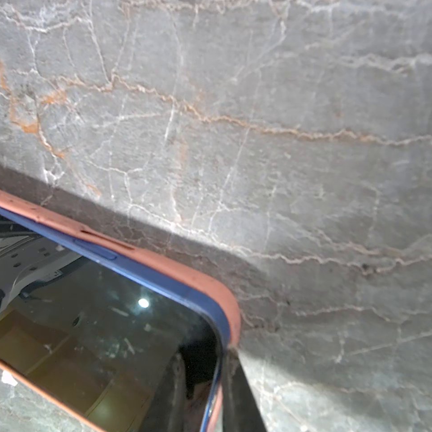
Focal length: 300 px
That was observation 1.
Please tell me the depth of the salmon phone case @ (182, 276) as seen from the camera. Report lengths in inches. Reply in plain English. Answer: It's about 3.8 in away.
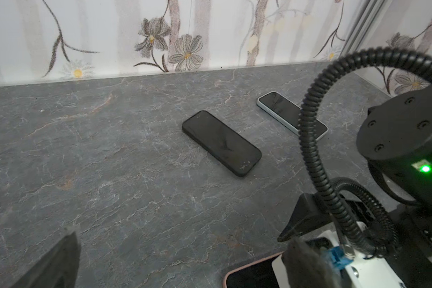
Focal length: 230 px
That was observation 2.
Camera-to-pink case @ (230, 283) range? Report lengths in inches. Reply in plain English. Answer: The depth is 10.8 in.
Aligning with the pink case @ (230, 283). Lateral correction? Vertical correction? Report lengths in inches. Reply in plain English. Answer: Adjust 2.3 in to the right and 8.0 in down.
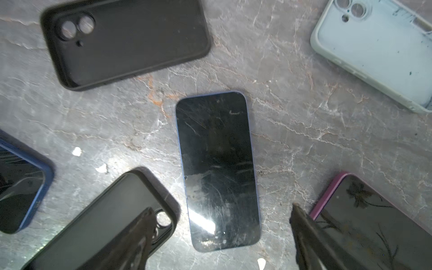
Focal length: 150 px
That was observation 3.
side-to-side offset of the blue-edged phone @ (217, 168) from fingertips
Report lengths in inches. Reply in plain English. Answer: Just about 0.1 in to the left.
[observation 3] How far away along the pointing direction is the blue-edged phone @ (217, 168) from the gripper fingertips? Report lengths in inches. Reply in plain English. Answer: The blue-edged phone @ (217, 168) is 2.3 in ahead.
